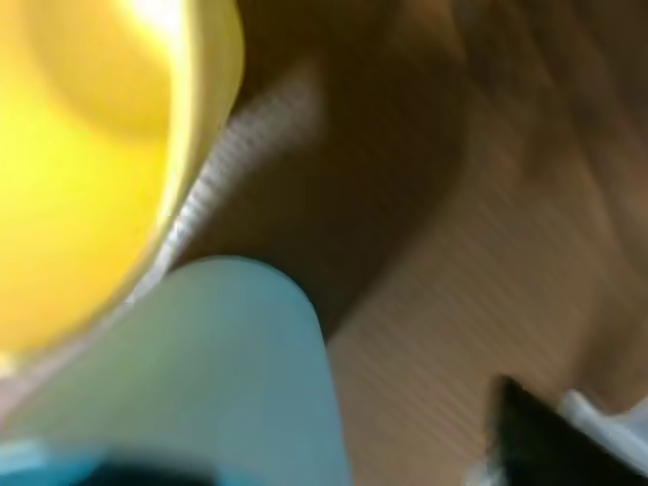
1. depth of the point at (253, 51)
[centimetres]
11.9
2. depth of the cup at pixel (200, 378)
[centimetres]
8.0
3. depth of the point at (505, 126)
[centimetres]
12.6
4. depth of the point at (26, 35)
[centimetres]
11.4
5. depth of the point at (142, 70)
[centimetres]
12.0
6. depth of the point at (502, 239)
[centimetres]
14.0
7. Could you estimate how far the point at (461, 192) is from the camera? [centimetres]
13.4
